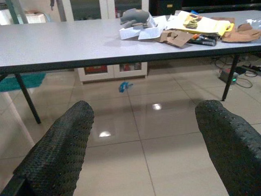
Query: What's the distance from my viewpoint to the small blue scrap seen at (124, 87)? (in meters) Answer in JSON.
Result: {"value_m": 1.560}
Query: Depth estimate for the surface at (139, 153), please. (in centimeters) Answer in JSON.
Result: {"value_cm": 101.1}
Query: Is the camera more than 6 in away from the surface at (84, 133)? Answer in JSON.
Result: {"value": false}
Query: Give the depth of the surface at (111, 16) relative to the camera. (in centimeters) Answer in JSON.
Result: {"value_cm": 142.5}
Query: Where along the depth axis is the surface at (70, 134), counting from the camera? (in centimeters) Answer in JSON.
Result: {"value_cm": 7.1}
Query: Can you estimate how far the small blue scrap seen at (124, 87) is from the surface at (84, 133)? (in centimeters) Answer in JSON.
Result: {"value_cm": 147.8}
